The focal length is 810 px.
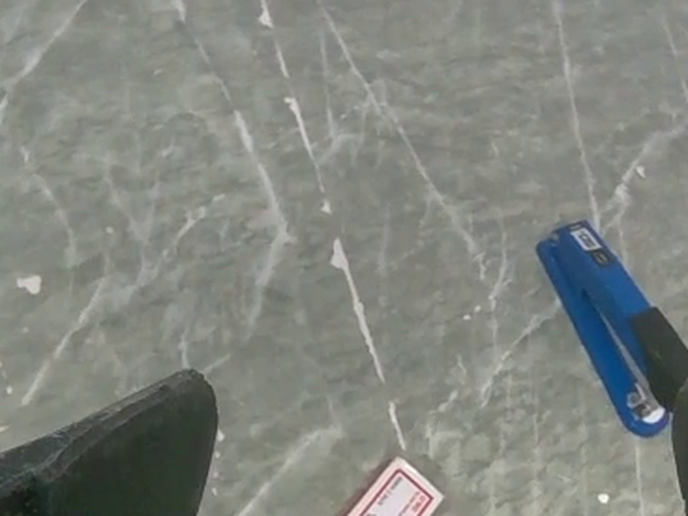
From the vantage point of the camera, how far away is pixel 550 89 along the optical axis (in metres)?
0.64

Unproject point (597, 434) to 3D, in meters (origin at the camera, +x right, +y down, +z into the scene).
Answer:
(0.167, 0.116, 0.512)

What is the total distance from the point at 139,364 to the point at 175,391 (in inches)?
13.88

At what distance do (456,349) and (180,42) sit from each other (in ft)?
0.93

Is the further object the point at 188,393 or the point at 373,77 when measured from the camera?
the point at 373,77

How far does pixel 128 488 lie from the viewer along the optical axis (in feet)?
0.38

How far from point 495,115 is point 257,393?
0.931 feet

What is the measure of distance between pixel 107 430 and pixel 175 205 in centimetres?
42.1

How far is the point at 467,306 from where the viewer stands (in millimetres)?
535

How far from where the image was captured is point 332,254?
532 millimetres

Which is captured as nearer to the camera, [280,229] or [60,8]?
[280,229]

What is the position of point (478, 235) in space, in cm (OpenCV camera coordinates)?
(9.5, -1.6, 56.2)

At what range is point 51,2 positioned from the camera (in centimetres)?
57.3

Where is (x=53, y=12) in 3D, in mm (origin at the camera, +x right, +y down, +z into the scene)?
(-187, -160, 571)

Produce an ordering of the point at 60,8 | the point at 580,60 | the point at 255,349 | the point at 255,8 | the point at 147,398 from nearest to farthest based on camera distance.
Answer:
the point at 147,398 < the point at 255,349 < the point at 60,8 < the point at 255,8 < the point at 580,60

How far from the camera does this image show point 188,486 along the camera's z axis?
14.0 centimetres

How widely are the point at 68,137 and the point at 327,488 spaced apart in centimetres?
26.7

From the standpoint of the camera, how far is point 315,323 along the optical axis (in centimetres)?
50.8

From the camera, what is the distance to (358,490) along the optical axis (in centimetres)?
46.6

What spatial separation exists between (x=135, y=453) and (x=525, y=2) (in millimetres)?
635

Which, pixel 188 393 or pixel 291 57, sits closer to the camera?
pixel 188 393

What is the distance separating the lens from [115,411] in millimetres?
123

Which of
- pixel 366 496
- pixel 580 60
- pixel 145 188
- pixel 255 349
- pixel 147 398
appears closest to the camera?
pixel 147 398
